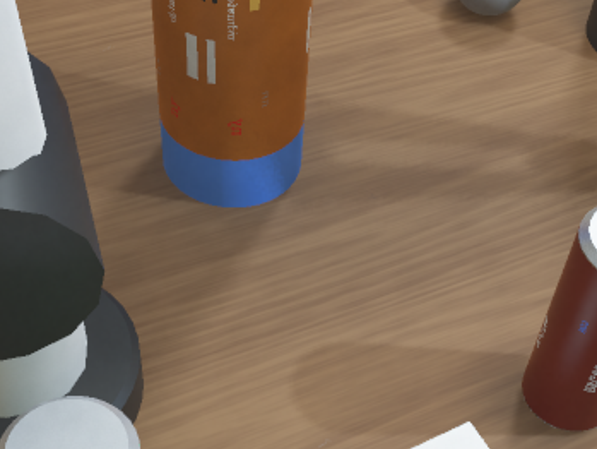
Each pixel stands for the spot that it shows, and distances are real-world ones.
I'm wondering how far the point at (332,220) is from the point at (548,333).
Answer: 17.9 cm
What's the camera's distance to the point at (127,403)?
Answer: 54.4 cm
Quick one: how much further out is the point at (332,220) than the point at (35,388)?
Answer: 15.7 cm
